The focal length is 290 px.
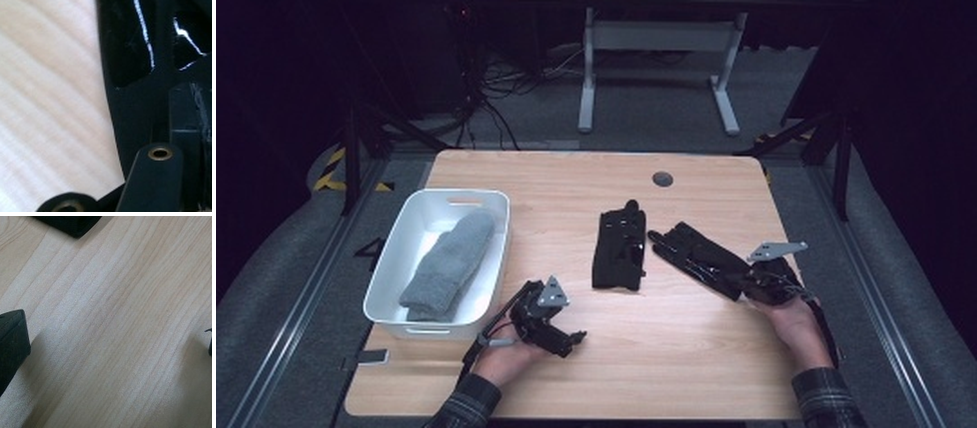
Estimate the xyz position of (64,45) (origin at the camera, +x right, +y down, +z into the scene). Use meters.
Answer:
(-0.019, -0.028, 0.139)

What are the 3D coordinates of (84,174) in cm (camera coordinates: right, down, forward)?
(-0.8, 2.6, 11.7)

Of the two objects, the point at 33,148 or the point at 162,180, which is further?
the point at 33,148

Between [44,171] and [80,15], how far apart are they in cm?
7.3

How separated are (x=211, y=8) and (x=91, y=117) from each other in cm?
6.7

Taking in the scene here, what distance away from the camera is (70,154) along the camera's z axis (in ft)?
0.396

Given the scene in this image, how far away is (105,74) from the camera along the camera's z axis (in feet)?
0.384

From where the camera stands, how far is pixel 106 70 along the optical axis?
0.117m

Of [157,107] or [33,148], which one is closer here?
[157,107]

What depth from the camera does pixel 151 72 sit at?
0.106 metres

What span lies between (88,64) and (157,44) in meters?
0.036

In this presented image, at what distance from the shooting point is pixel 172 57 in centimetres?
10.7

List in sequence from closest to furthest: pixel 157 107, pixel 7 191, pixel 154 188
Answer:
pixel 154 188
pixel 157 107
pixel 7 191

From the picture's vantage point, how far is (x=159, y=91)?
0.101 metres

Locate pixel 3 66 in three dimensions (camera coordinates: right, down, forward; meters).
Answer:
(-0.045, -0.018, 0.141)

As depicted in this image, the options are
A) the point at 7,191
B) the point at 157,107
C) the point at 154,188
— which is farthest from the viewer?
the point at 7,191

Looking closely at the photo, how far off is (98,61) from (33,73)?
31 mm

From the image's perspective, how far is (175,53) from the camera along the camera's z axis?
0.108 meters

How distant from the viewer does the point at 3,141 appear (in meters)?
0.129

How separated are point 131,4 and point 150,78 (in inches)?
1.50

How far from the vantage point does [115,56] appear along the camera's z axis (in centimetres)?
11.3

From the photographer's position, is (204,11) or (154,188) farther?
(204,11)
